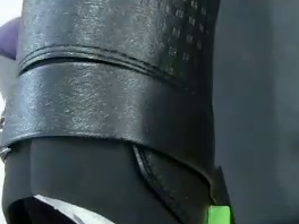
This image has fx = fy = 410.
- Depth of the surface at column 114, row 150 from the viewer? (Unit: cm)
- around 10.4 cm
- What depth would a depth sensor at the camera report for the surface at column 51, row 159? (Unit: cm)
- around 10.2 cm
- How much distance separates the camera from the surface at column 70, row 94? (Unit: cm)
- around 10.6 cm
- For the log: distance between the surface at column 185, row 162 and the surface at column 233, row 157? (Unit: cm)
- around 18.7 cm
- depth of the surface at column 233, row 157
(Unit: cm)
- around 29.1 cm
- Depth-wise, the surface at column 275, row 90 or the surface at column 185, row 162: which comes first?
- the surface at column 185, row 162
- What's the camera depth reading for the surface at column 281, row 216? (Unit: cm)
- around 27.4 cm
